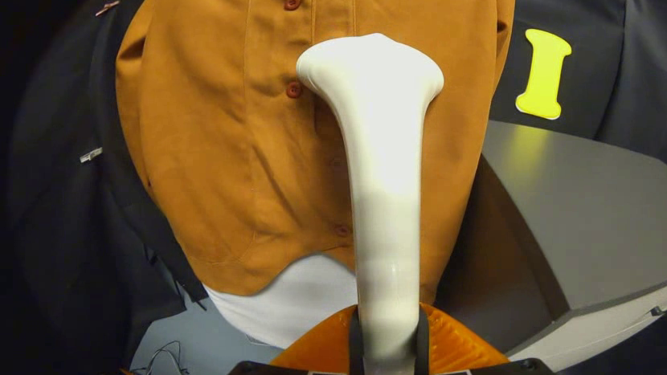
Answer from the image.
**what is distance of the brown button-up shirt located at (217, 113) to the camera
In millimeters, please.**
228

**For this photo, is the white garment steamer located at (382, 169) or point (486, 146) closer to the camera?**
white garment steamer located at (382, 169)

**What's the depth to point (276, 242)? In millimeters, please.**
281

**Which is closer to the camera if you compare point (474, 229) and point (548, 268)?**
point (548, 268)

